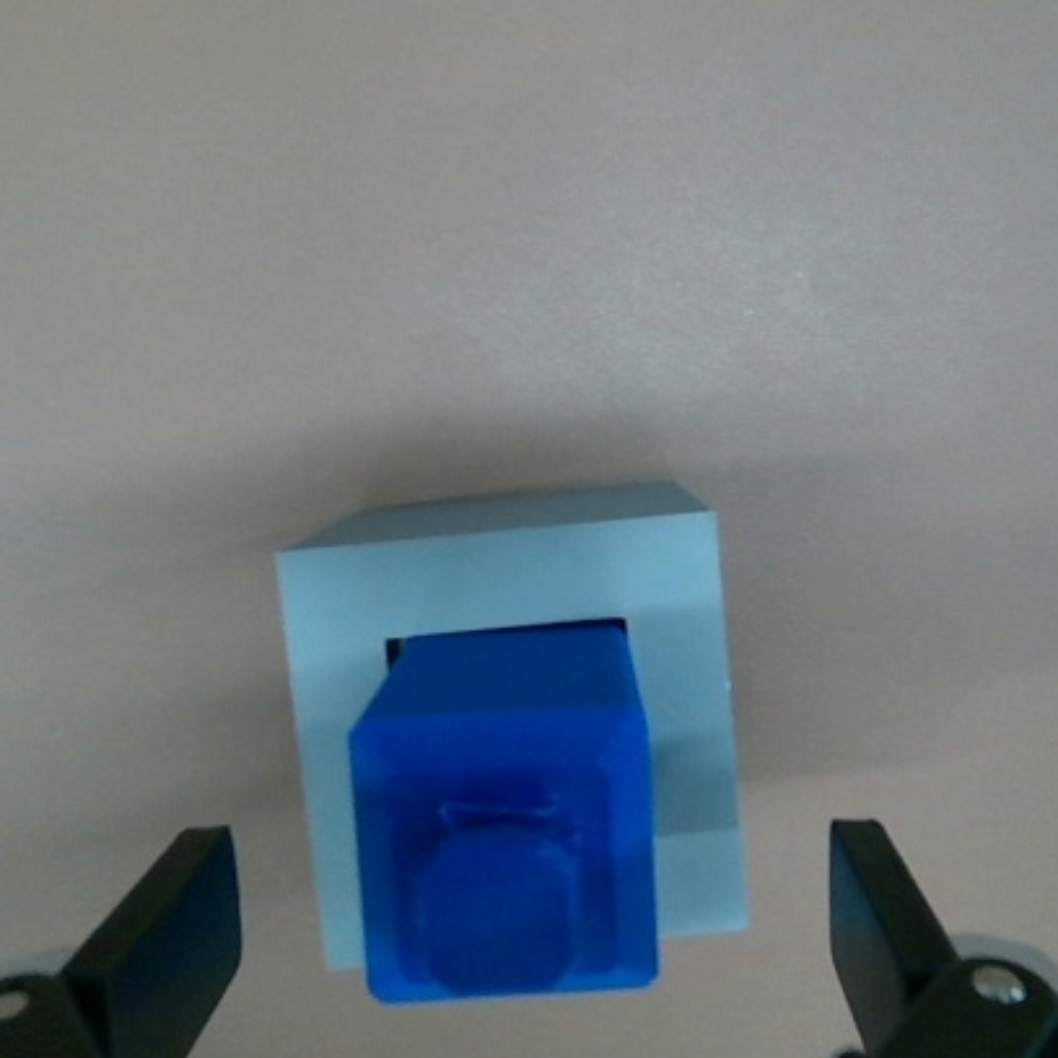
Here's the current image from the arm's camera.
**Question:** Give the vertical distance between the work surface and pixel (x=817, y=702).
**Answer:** 0.0 cm

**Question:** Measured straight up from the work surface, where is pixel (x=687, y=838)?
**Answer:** 7.5 cm

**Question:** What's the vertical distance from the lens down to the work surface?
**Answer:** 28.4 cm

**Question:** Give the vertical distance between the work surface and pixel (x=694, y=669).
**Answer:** 7.3 cm

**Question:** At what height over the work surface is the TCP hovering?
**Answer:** 13.4 cm

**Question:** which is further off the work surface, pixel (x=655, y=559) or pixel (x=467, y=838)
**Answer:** Pixel (x=467, y=838)

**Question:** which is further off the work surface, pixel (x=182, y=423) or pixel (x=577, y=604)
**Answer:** Pixel (x=577, y=604)

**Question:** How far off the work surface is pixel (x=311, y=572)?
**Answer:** 7.2 cm

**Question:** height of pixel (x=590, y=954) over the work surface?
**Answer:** 14.1 cm

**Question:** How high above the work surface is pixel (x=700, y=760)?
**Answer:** 7.4 cm

